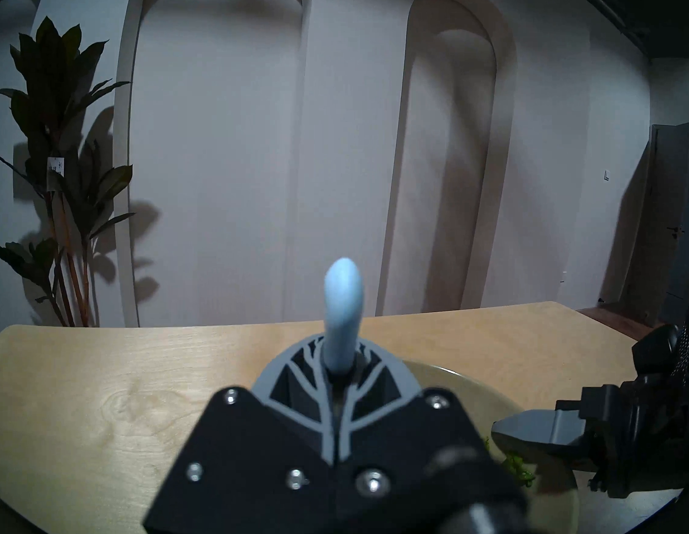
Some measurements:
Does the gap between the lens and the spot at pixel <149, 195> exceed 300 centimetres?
No

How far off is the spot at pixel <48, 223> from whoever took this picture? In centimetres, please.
99 centimetres from the camera.

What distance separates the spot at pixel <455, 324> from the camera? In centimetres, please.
That's 58 centimetres.

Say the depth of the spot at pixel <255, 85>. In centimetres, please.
Maybe 133 centimetres.

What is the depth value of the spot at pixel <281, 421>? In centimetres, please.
8 centimetres.

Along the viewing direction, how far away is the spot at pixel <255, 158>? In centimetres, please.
The camera is 142 centimetres from the spot at pixel <255, 158>.

